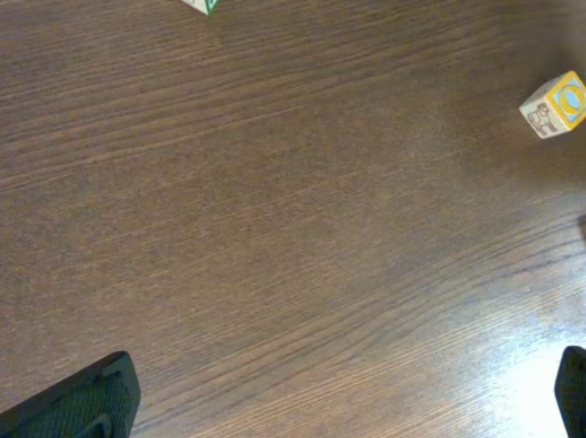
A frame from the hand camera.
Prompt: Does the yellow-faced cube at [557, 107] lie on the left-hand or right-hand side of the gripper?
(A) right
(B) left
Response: A

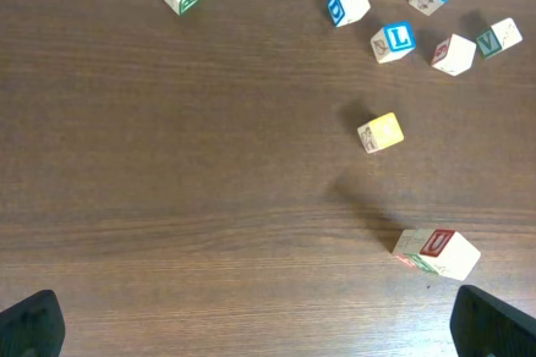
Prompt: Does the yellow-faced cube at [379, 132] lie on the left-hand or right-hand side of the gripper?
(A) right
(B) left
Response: A

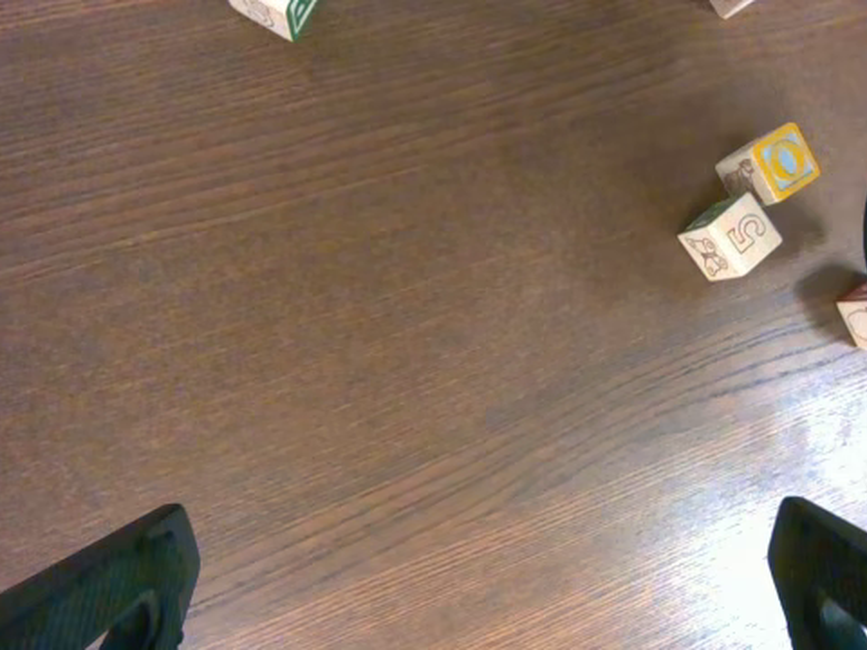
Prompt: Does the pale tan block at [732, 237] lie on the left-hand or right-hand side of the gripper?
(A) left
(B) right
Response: B

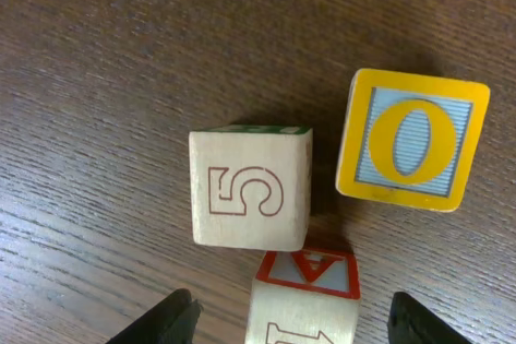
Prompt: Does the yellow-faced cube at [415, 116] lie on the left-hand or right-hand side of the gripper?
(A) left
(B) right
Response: B

